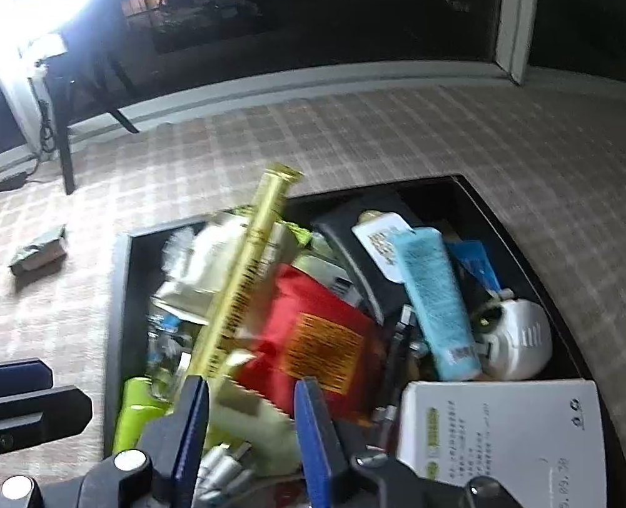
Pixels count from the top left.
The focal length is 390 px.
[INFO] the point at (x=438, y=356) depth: 20.0 cm
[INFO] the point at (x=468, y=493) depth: 6.6 cm
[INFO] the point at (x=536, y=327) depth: 21.7 cm
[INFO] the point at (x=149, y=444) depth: 7.8 cm
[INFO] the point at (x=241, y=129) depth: 50.6 cm
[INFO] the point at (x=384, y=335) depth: 21.5 cm
